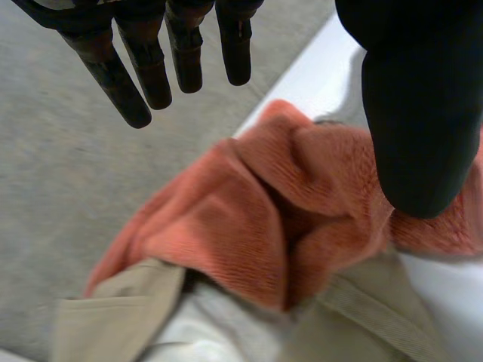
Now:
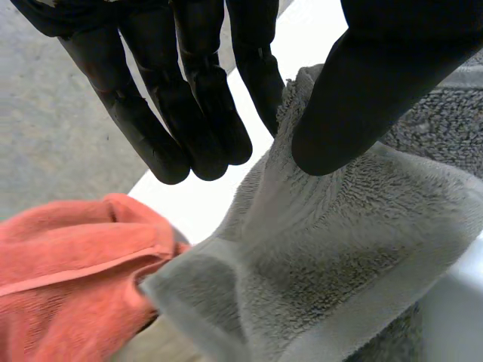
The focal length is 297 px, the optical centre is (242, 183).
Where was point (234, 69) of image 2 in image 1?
[287, 68]
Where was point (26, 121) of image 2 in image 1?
[56, 123]
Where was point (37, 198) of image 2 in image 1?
[63, 219]
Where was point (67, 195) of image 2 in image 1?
[99, 215]
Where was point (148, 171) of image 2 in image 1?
hidden
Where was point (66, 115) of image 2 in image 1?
[103, 118]
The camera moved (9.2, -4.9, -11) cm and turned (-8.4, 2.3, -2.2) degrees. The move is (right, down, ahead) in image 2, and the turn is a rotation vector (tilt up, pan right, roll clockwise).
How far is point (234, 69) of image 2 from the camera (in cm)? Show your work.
In image 1: (287, 68)
Lens distortion: small
Corrected for the turn = (287, 68) rotated by (8.4, -2.3, 2.2) degrees = (283, 17)
Parallax in y = 17 − 69 = -52 px
Pixels from centre = 17 − 183 = -166 px
Depth = (focal length × move down − pixels from centre × move ahead) ÷ parallax = (297 × (-4.9) − (-166) × (-11)) ÷ (-52) = (-1455.3 − 1826) ÷ (-52) = -3281.3 ÷ (-52) = 63.1 cm
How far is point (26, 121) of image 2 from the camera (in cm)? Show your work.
In image 1: (56, 123)
Lens distortion: small
Corrected for the turn = (56, 123) rotated by (8.4, -2.3, 2.2) degrees = (34, 66)
Parallax in y = 66 − 121 = -55 px
Pixels from centre = 66 − 183 = -117 px
Depth = (focal length × move down − pixels from centre × move ahead) ÷ parallax = (297 × (-4.9) − (-117) × (-11)) ÷ (-55) = (-1455.3 − 1287) ÷ (-55) = -2742.3 ÷ (-55) = 49.9 cm
